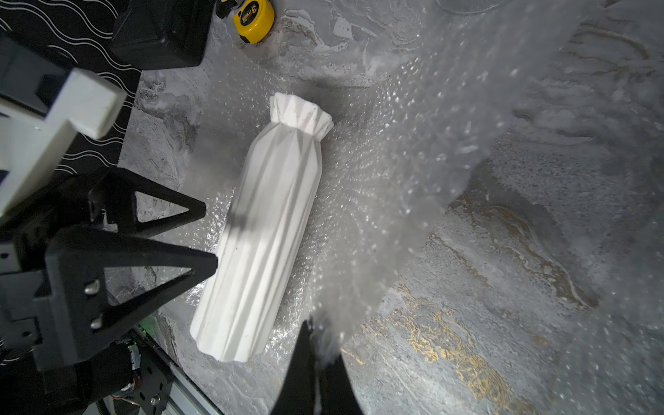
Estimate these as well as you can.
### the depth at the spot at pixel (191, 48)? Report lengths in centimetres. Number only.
39.4

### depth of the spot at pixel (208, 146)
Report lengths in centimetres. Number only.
37.6

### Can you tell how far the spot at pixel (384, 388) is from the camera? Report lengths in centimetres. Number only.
22.0

